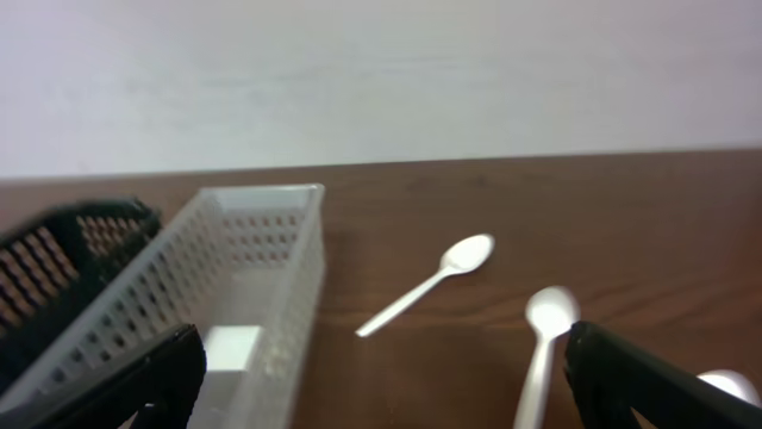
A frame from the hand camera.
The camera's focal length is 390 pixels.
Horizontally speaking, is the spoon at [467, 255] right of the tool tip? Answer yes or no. yes
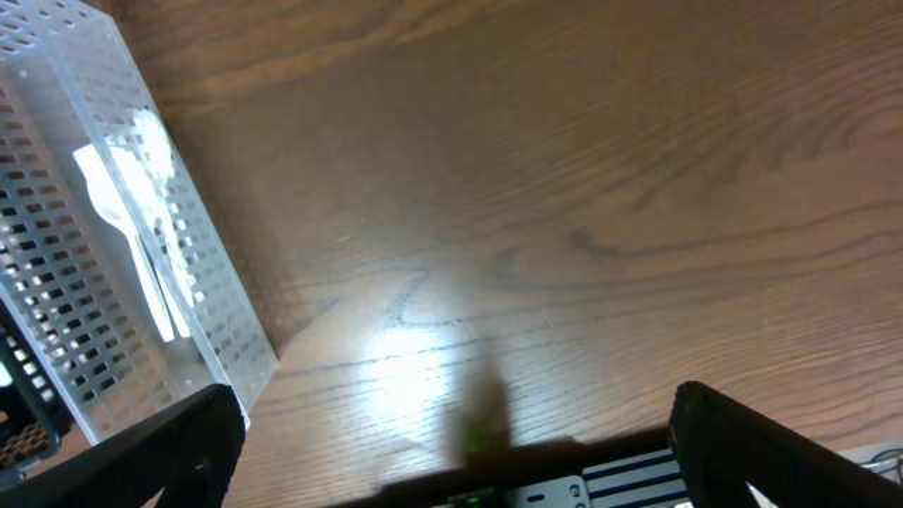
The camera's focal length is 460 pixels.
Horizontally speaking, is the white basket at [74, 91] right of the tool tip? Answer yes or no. no
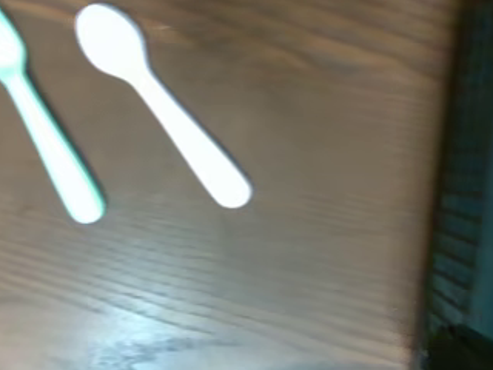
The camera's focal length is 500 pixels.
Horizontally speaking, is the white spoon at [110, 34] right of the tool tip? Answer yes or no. no
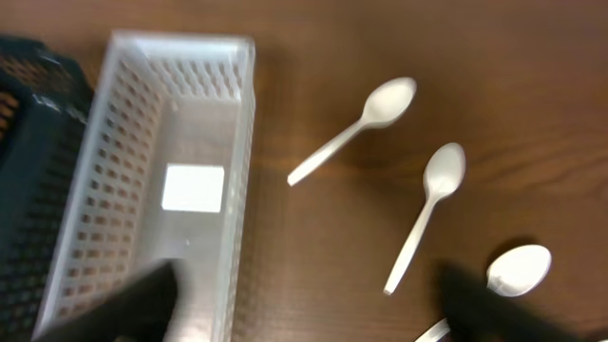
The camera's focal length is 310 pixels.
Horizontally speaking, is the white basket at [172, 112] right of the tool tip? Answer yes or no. no
